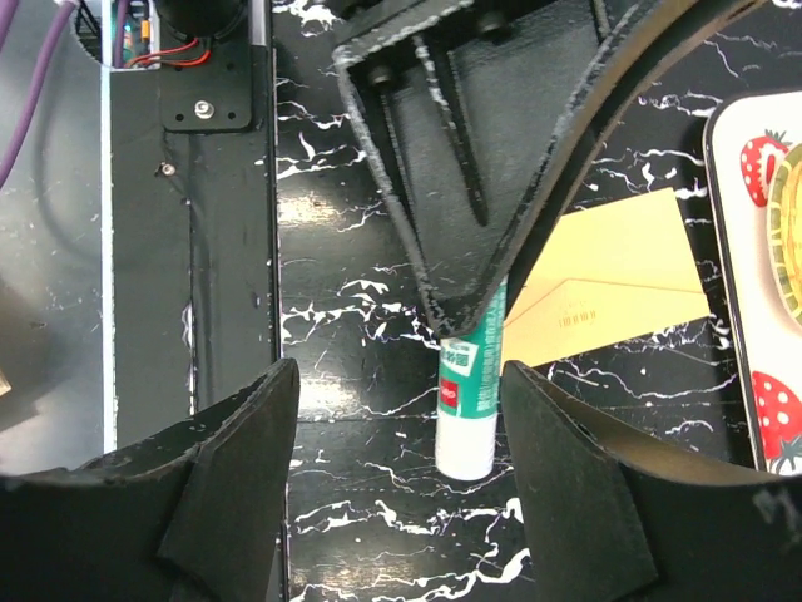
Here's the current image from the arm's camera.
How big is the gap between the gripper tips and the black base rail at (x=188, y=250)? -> About 29.0 centimetres straight-line.
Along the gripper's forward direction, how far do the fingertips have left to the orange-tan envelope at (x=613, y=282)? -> About 18.7 centimetres, forward only.
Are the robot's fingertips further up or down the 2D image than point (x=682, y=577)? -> In the 2D image, the robot's fingertips appear further up.
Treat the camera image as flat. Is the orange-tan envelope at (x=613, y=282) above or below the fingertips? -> In the camera image, the orange-tan envelope at (x=613, y=282) is above the fingertips.
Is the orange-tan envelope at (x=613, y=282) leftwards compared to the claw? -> no
